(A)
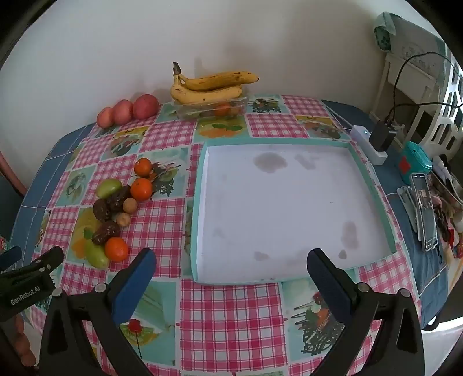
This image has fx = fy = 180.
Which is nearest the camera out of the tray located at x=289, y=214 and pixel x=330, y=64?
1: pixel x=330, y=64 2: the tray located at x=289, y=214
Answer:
2: the tray located at x=289, y=214
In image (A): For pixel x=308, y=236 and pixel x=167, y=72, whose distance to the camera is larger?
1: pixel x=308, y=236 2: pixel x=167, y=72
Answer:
2: pixel x=167, y=72
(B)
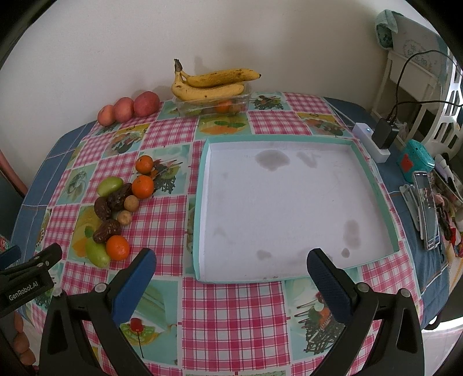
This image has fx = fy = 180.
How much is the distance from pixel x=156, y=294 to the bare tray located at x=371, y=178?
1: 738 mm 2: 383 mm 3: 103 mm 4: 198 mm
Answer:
2: 383 mm
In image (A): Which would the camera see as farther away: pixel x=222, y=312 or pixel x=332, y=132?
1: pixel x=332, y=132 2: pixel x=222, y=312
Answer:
1: pixel x=332, y=132
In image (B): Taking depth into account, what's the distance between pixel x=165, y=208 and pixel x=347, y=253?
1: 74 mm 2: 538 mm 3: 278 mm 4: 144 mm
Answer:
3: 278 mm
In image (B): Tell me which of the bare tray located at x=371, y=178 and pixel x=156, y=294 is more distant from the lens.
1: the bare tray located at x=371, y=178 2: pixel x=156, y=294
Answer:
1: the bare tray located at x=371, y=178
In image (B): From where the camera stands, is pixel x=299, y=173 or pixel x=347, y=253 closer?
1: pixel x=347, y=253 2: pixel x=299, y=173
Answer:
1: pixel x=347, y=253
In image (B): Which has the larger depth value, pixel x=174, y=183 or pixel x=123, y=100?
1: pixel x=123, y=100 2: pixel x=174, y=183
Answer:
1: pixel x=123, y=100
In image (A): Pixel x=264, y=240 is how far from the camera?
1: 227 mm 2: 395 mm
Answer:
1: 227 mm
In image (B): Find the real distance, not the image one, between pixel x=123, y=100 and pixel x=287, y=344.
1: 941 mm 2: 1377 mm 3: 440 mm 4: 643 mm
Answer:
4: 643 mm
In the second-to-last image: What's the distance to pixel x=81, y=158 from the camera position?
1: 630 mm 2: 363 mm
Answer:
2: 363 mm
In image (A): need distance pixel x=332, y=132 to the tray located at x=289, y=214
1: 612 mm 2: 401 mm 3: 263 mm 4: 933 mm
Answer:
3: 263 mm
